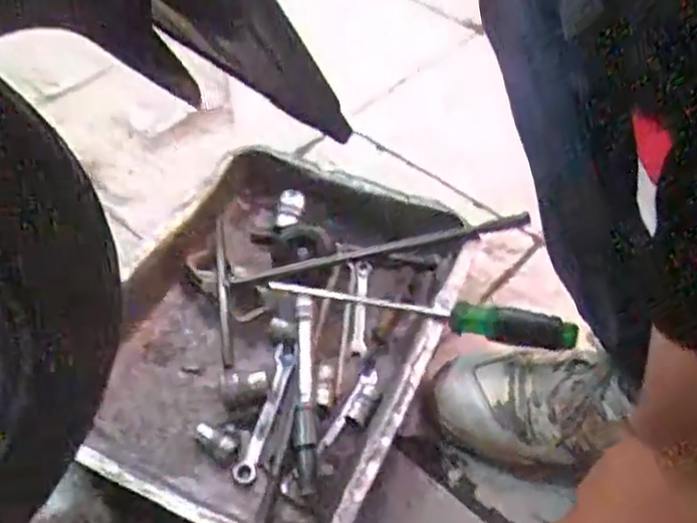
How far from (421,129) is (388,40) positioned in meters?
0.158

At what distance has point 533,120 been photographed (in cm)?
45.2

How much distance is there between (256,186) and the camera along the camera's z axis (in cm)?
76.0

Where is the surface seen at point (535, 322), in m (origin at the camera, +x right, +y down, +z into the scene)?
(0.161, 0.052, 0.618)

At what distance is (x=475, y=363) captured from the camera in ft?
2.066

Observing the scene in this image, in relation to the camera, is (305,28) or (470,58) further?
(470,58)

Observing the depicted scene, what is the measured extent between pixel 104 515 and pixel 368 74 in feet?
2.360

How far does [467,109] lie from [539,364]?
2.232 feet

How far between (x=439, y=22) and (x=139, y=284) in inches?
26.14

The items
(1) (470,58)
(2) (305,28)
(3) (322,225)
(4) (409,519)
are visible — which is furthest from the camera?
(1) (470,58)

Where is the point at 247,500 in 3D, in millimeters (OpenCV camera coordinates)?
(-81, 191, 577)

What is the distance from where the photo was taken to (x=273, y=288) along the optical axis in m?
0.693

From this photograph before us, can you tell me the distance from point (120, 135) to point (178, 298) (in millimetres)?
297

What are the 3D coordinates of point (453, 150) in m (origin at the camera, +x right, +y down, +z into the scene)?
(0.179, -0.189, 1.227)

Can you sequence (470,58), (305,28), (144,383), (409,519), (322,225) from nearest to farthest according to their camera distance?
1. (409,519)
2. (144,383)
3. (322,225)
4. (305,28)
5. (470,58)

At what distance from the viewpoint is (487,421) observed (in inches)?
23.78

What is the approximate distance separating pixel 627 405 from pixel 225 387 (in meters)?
0.338

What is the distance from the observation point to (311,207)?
751 mm

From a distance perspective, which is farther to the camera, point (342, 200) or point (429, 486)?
point (342, 200)

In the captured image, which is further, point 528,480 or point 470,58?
point 470,58

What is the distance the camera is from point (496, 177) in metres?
1.285

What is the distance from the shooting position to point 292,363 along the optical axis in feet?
2.151

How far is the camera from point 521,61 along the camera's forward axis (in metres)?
0.431
